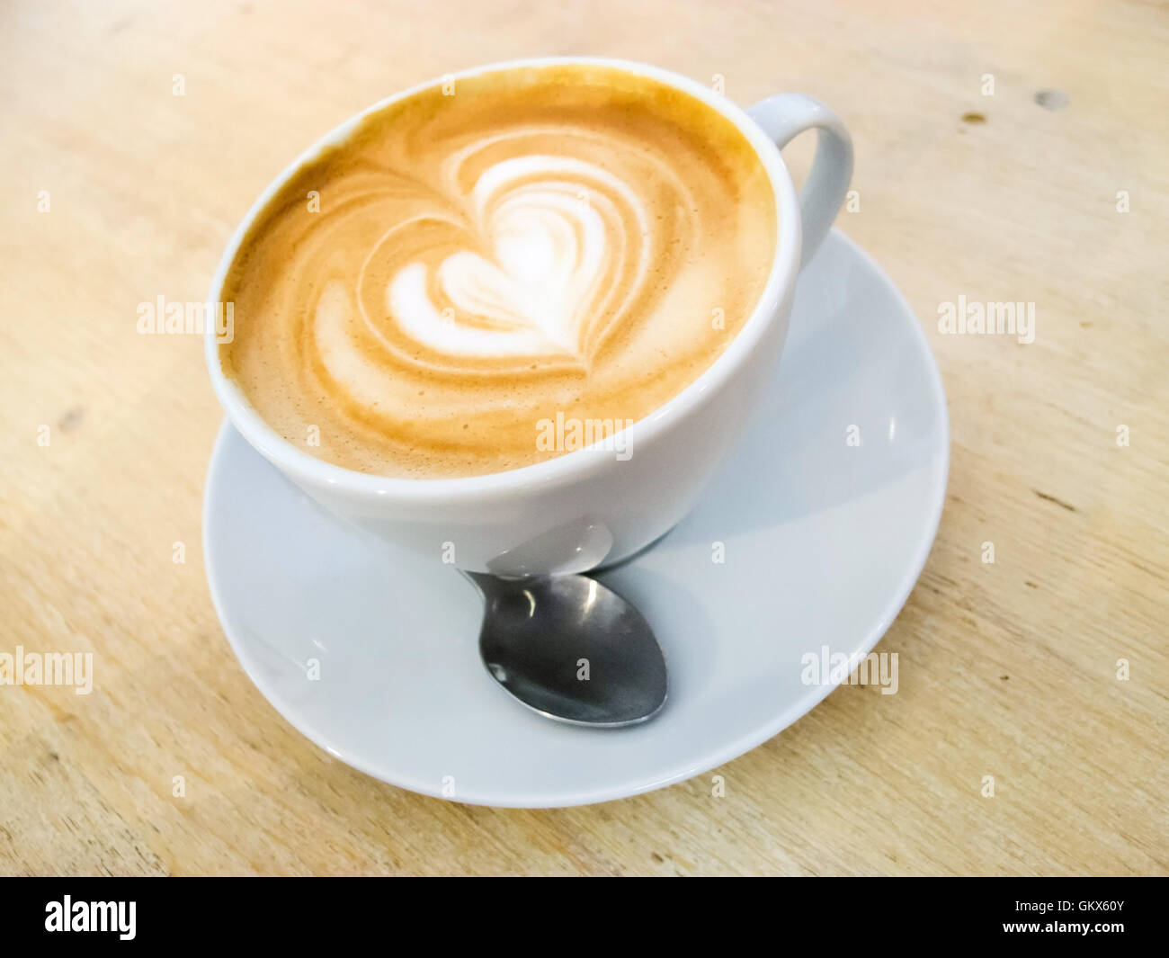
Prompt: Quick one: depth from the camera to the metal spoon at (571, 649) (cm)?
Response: About 22.6cm.

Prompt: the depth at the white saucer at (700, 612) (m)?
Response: The depth is 0.225m.

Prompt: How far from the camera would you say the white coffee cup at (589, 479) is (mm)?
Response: Roughly 194mm from the viewpoint.

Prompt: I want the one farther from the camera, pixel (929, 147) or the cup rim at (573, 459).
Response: That's pixel (929, 147).

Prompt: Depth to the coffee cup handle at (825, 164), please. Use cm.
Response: Estimated at 23.7cm.

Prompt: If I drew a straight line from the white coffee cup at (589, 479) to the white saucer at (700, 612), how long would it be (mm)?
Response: 46mm

